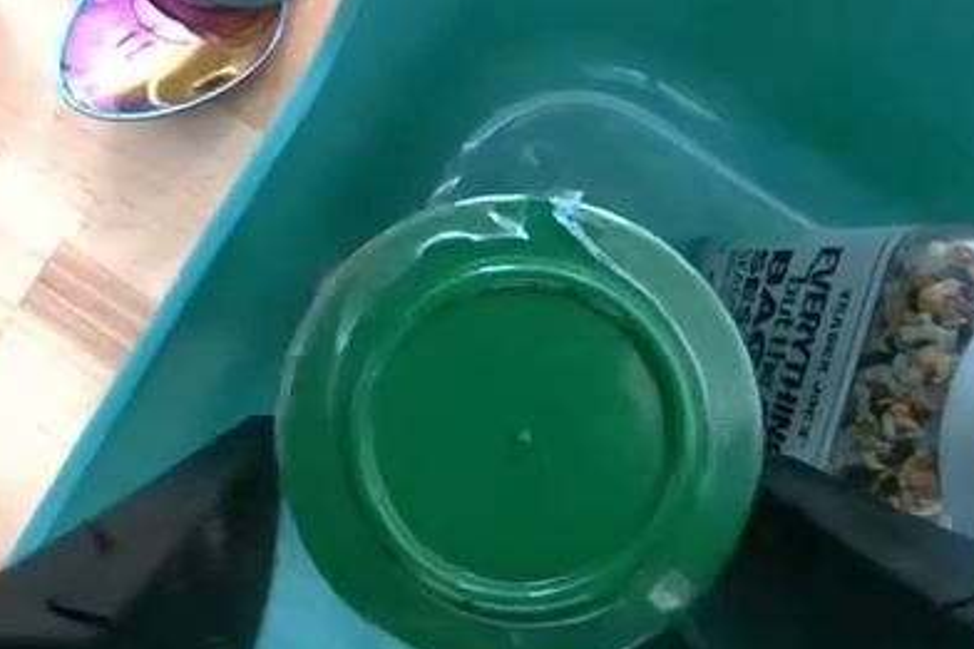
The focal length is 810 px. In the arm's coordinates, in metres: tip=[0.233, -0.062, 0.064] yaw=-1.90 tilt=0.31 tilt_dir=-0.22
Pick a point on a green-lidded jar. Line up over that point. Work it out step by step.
Green-lidded jar: at (520, 438)
Spot straight below the gripper: (488, 458)
Error right in the picture ≈ 0.002 m
Error up in the picture ≈ 0.008 m
Picture right, in the arm's axes = (cos(yaw), sin(yaw)) = (cos(-1.90), sin(-1.90)) = (-0.323, -0.946)
Picture up, in the arm's axes = (-sin(yaw), cos(yaw)) = (0.946, -0.323)
Move = error right · picture right + error up · picture up = 0.002 · (-0.323, -0.946) + 0.008 · (0.946, -0.323) = (0.007, -0.004) m
Target = tip + move = (0.233, -0.062) + (0.007, -0.004) = (0.240, -0.066) m
Length of the move = √(0.007² + (-0.004)²) = 0.008 m
Already lined up (within 0.02 m)? 0.008 < 0.02, so yes
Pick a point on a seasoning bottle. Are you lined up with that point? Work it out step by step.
Seasoning bottle: at (913, 351)
Spot straight below the gripper: (488, 458)
Error right in the picture ≈ 0.053 m
Error up in the picture ≈ 0.016 m
Picture right, in the arm's axes = (cos(yaw), sin(yaw)) = (cos(-1.90), sin(-1.90)) = (-0.323, -0.946)
Picture up, in the arm's axes = (-sin(yaw), cos(yaw)) = (0.946, -0.323)
Move = error right · picture right + error up · picture up = 0.053 · (-0.323, -0.946) + 0.016 · (0.946, -0.323) = (-0.002, -0.055) m
Target = tip + move = (0.233, -0.062) + (-0.002, -0.055) = (0.231, -0.117) m
Length of the move = √((-0.002)² + (-0.055)²) = 0.055 m
Lined up (within 0.02 m)? 0.055 ≥ 0.02, so no
